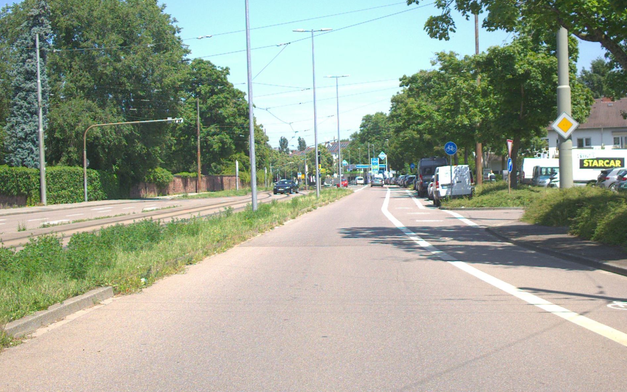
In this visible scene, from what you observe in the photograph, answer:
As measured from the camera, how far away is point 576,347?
396 inches

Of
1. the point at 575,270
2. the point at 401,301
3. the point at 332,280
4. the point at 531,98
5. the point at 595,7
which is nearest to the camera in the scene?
the point at 401,301

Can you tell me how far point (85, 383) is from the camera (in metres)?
8.33

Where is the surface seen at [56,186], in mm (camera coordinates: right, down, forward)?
(-15898, -552, 70202)

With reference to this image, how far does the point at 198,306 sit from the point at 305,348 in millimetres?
3242

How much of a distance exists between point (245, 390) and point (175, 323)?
369 cm

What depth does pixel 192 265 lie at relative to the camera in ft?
60.5

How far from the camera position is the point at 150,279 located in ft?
50.9

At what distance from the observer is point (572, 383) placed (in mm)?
8377

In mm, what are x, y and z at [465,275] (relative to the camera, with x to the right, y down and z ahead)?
(2241, 1163, 16704)

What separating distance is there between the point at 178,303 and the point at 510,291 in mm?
4182

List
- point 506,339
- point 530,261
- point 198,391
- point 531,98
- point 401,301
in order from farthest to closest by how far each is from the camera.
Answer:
1. point 531,98
2. point 530,261
3. point 401,301
4. point 506,339
5. point 198,391

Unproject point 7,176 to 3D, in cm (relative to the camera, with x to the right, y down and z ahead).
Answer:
(-1677, -106, 6208)

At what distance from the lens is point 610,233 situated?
74.3ft

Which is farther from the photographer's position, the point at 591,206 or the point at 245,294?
the point at 591,206

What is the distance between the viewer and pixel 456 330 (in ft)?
36.8

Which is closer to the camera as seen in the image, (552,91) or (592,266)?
(592,266)

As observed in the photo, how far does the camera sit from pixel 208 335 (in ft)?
35.4

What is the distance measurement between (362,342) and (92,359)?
8.08 ft

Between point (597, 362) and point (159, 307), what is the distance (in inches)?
217

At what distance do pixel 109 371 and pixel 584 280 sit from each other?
28.9ft

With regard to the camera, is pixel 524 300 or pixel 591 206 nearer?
pixel 524 300

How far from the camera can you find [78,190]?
252ft
